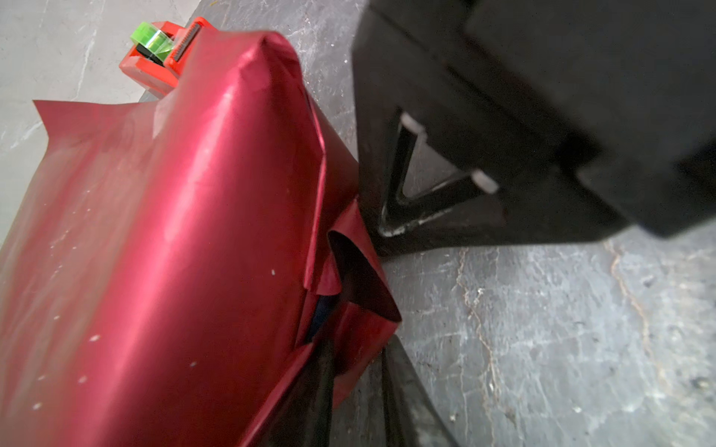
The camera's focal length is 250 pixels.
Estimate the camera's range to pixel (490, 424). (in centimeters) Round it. about 9 centimetres
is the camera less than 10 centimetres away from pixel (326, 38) no
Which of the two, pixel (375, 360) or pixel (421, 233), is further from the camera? pixel (375, 360)
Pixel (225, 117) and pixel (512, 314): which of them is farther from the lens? pixel (512, 314)
